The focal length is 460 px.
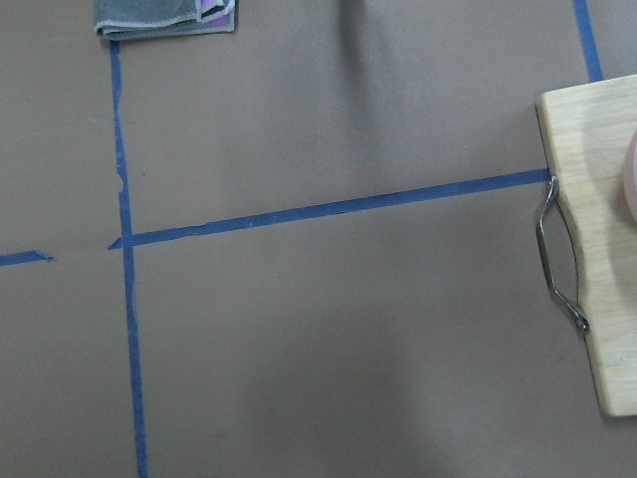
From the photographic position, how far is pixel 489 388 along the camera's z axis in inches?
13.78

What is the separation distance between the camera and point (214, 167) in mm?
403

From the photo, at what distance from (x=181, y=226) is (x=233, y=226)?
47mm

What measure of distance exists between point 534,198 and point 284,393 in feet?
0.83

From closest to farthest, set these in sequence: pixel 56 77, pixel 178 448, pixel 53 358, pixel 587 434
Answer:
pixel 587 434 → pixel 178 448 → pixel 53 358 → pixel 56 77

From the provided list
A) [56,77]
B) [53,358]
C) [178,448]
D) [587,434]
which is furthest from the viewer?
[56,77]

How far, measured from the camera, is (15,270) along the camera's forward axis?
1.387ft

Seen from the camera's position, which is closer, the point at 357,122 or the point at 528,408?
the point at 528,408

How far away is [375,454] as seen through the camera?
35.8 centimetres

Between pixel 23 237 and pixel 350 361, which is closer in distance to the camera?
pixel 350 361

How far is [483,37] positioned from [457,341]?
24.8 cm

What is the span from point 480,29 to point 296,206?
21.1 cm

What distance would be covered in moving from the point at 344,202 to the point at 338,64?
121 millimetres

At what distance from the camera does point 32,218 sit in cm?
42.6

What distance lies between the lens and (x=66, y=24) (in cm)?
44.3

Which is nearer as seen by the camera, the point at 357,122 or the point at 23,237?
the point at 357,122

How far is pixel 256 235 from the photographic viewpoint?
0.39 m

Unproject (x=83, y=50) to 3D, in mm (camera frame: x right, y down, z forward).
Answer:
(-225, -178, 437)

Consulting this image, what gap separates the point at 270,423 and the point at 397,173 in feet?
0.75

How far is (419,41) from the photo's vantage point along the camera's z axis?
15.22 inches

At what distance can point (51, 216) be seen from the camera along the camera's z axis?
423 mm

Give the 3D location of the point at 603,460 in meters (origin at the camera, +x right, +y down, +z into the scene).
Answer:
(0.206, 0.162, 0.332)

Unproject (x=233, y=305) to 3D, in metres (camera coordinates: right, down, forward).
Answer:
(-0.073, 0.057, 0.388)
